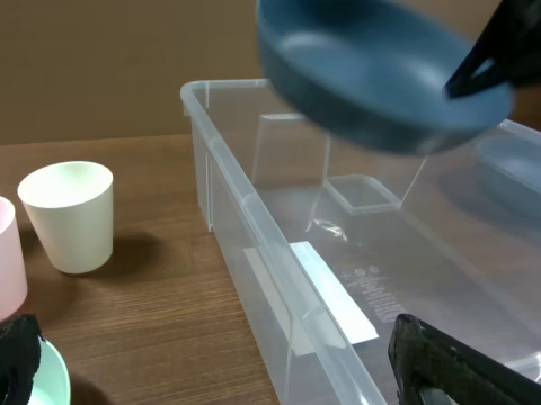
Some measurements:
With the gripper as reference, the container located at (367, 235) sits to the right.
The approach-axis offset between the TCP and the container located at (367, 235) is 27 cm.
